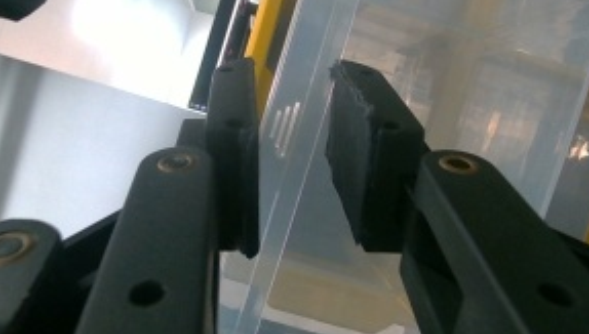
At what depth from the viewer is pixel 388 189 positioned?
0.091 metres

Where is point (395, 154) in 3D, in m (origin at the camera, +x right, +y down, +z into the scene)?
(0.019, -0.003, 0.088)

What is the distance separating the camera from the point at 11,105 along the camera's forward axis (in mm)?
1369

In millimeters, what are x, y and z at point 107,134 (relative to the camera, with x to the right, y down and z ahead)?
(-598, -105, 1382)

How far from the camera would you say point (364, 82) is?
0.104 metres

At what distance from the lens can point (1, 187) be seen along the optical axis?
53.72 inches

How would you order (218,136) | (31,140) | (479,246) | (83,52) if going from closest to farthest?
(479,246) < (218,136) < (31,140) < (83,52)

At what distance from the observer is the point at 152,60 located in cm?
217.3

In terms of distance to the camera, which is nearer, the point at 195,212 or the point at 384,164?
the point at 195,212

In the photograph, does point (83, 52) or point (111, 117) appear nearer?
point (111, 117)

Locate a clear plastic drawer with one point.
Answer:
[444, 97]

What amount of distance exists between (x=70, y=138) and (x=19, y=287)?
58.70 inches

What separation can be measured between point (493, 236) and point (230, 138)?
0.048 meters

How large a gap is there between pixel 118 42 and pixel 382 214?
2268 millimetres

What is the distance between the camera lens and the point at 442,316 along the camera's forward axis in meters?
0.076

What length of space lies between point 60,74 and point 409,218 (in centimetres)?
154.2

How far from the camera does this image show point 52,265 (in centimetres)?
6.0

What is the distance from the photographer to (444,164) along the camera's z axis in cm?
8.3
